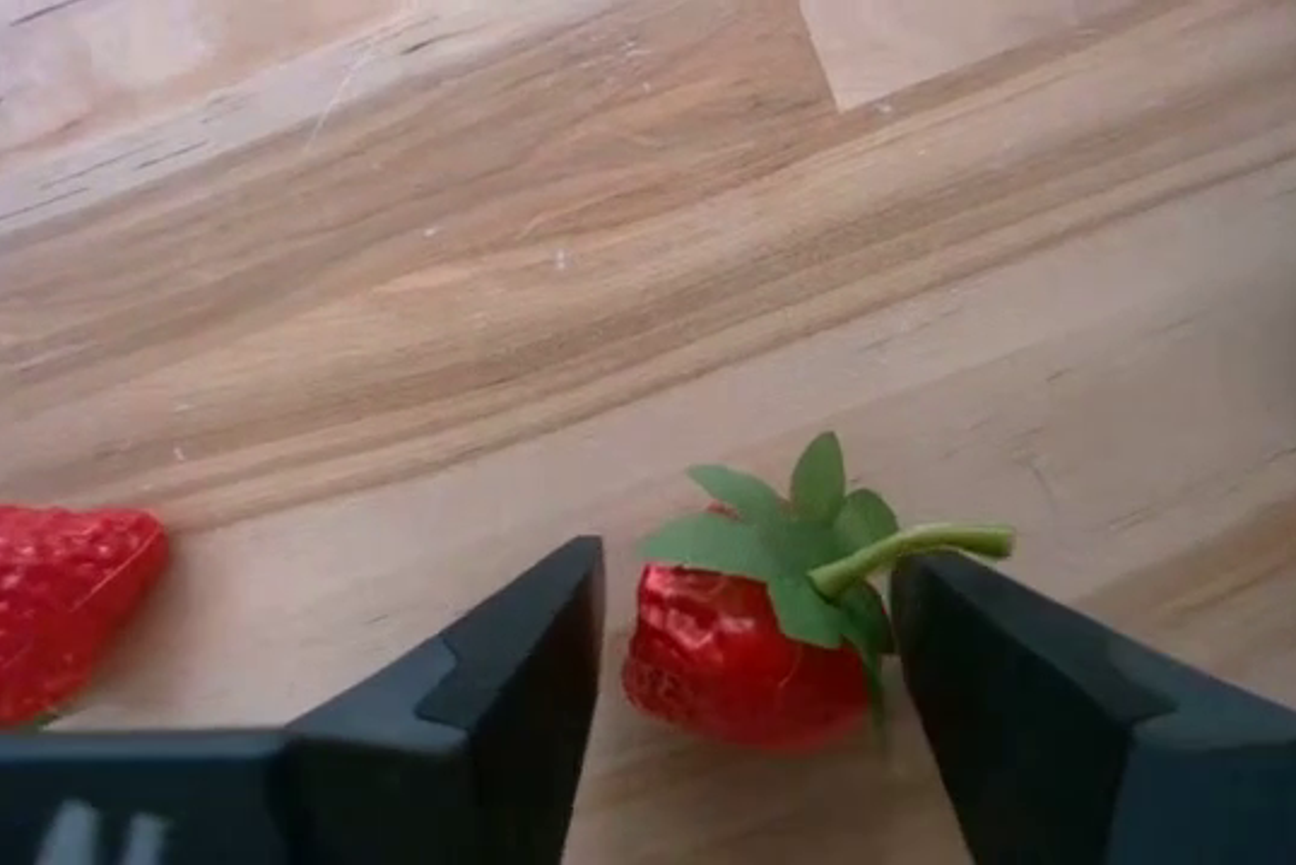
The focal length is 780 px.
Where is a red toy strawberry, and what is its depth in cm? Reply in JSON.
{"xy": [762, 637], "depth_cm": 9.6}
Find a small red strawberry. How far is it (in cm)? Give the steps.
Pixel: (25, 579)
Edges: (33, 509), (33, 719)
Apparent size = 719 - 509 = 210 px
True size: about 2.9 cm
Depth = focal length * true size / apparent size = 780 * 2.9 / 210 = 10.8 cm
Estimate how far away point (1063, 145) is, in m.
0.114
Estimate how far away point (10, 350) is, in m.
0.131
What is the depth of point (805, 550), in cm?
10.2
